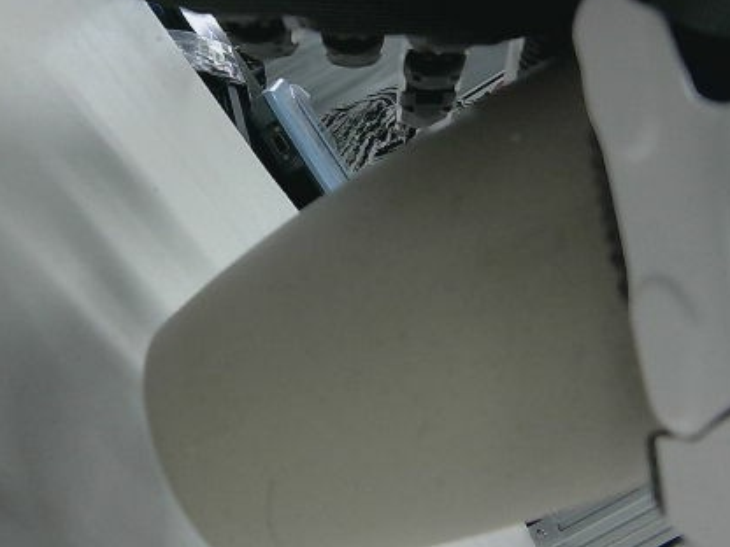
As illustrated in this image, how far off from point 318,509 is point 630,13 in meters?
0.09

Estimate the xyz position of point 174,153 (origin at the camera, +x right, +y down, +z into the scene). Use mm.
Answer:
(-84, -53, 354)

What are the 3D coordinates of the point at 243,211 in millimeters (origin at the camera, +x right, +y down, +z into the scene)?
(-62, -32, 411)

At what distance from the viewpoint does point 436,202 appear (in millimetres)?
109

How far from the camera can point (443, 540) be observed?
12.7 cm

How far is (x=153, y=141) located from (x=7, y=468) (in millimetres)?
211

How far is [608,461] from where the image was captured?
0.355ft

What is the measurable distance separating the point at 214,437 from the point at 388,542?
0.03 metres

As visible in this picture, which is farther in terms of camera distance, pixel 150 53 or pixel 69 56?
pixel 150 53

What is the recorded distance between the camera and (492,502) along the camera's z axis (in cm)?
11.7

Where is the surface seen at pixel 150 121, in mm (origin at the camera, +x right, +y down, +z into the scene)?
(-93, -66, 347)

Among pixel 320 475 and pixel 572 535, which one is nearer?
pixel 320 475

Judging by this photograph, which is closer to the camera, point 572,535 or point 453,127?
point 453,127

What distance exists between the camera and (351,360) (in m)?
0.11

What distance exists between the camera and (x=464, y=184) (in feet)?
0.35

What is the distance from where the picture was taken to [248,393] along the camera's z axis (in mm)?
124

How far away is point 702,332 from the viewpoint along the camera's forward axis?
79 millimetres

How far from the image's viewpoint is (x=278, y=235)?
130mm

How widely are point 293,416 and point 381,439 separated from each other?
1.4cm

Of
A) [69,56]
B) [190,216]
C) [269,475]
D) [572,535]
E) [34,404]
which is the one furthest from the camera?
[572,535]

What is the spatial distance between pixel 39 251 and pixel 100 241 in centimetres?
3.7

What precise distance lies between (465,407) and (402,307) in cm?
1.6

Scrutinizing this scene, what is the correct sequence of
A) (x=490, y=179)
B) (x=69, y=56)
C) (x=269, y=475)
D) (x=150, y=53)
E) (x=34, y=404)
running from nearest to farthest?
(x=490, y=179) < (x=269, y=475) < (x=34, y=404) < (x=69, y=56) < (x=150, y=53)
